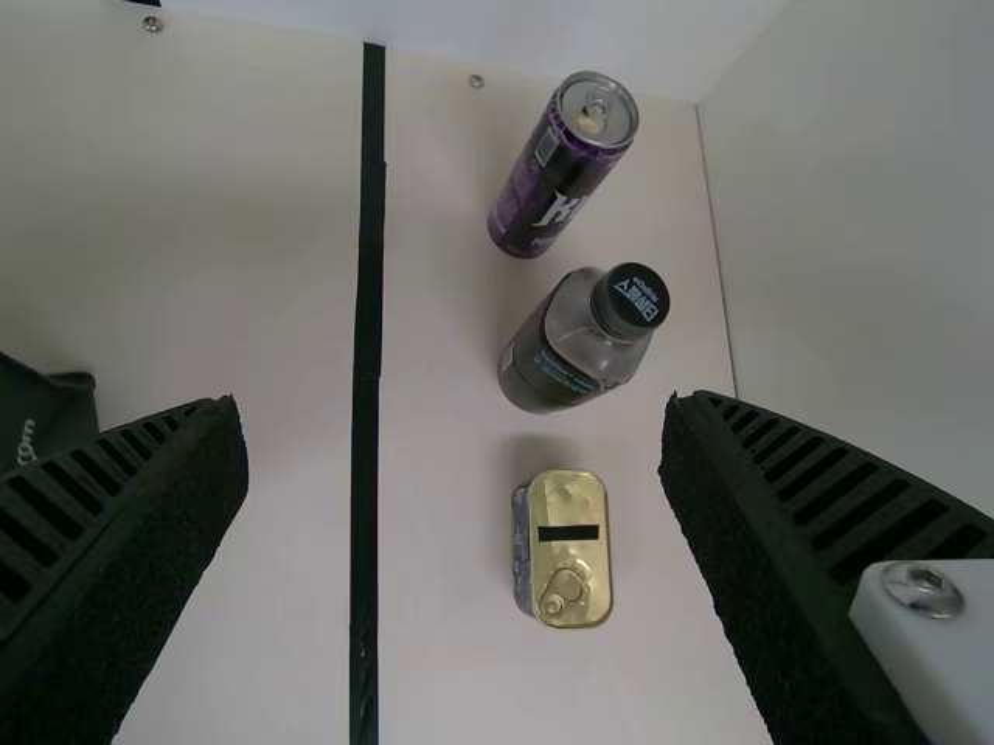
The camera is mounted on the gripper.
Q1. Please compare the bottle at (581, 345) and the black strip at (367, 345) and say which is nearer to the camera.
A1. bottle

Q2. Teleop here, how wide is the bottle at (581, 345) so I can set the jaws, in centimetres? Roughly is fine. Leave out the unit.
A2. 7

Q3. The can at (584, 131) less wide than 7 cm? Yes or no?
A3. yes

